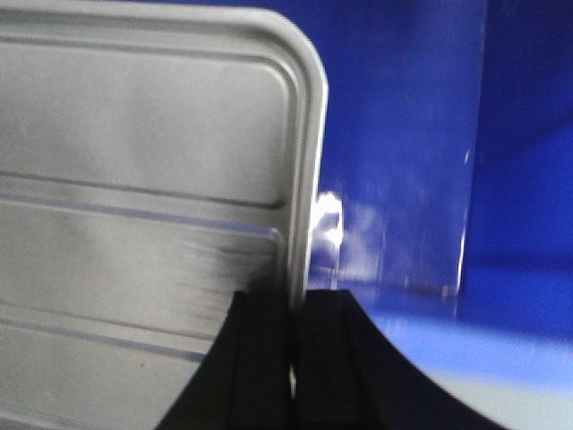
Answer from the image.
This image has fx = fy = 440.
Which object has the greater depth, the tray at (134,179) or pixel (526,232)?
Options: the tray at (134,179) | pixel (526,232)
pixel (526,232)
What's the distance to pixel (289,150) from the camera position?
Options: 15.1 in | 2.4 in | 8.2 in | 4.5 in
4.5 in
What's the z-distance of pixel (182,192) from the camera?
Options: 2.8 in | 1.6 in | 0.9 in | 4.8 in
4.8 in
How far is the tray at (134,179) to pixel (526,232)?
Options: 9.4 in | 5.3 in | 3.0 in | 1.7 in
9.4 in
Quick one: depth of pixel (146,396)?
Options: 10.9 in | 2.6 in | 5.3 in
5.3 in
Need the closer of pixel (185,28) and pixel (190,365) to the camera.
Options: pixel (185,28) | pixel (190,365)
pixel (185,28)
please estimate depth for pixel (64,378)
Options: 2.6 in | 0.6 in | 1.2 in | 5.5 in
5.5 in
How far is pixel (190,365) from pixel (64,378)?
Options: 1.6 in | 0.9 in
1.6 in
